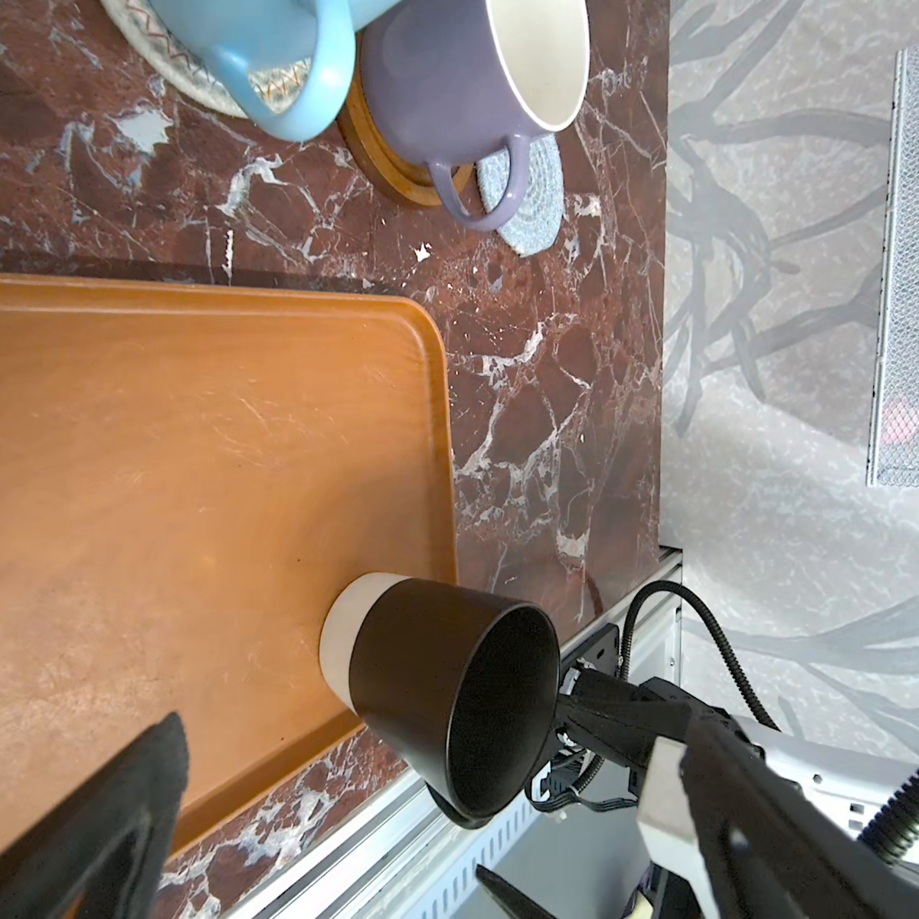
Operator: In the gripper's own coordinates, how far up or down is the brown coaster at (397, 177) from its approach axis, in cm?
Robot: It's 8.9 centimeters up in the gripper's frame.
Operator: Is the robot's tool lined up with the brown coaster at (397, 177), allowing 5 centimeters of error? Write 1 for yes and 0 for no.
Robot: 0
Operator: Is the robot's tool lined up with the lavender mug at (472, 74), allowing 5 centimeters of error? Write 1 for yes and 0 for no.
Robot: 0
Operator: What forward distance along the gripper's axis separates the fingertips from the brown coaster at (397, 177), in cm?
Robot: Looks like 26.1 centimeters.
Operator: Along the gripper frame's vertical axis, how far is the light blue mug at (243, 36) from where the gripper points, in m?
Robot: Move the gripper 0.131 meters up.
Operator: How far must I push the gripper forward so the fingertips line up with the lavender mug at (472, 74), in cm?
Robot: 21.2 centimeters or so.
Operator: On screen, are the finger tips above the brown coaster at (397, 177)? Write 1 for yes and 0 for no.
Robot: 0.
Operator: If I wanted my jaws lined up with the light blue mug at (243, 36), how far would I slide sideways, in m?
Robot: About 0.065 meters to the left.
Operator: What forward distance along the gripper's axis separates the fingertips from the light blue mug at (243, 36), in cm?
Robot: It's 16.8 centimeters.
